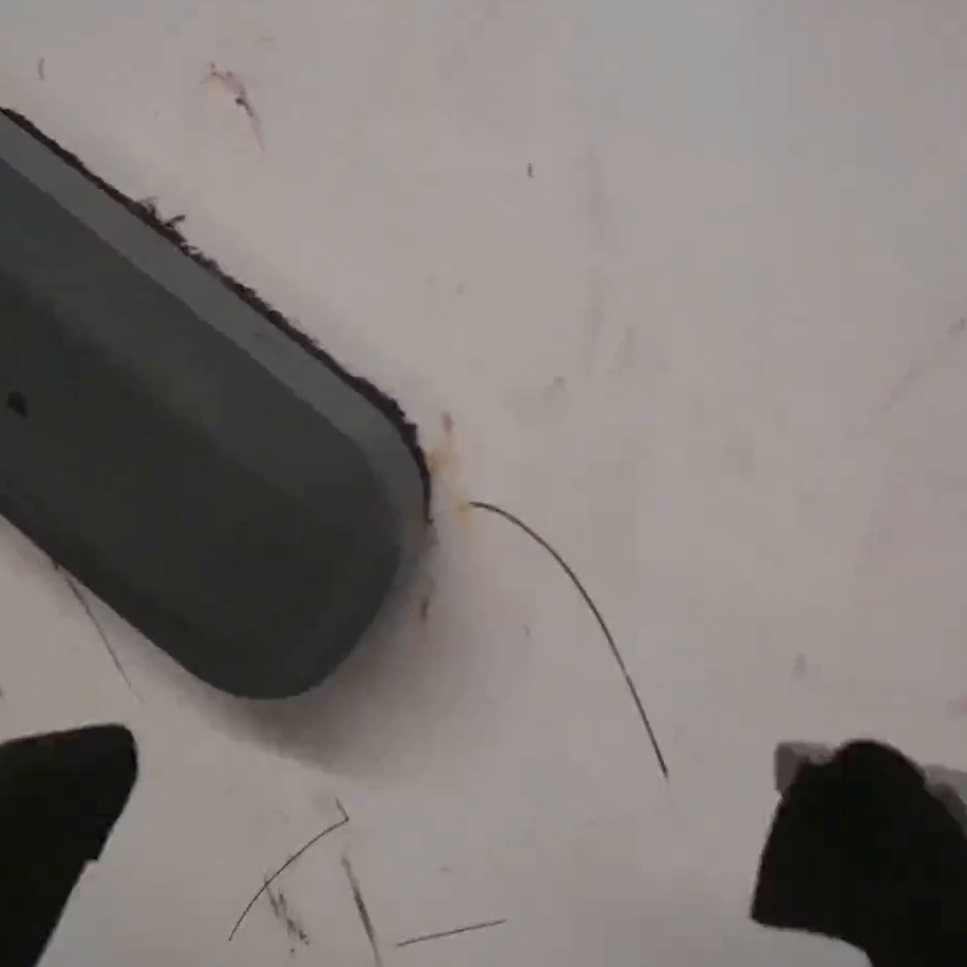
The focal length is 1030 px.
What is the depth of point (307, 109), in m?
0.162
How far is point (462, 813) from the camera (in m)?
0.197
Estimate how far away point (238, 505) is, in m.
0.161
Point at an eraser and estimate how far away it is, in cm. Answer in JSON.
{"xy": [111, 398], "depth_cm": 16.2}
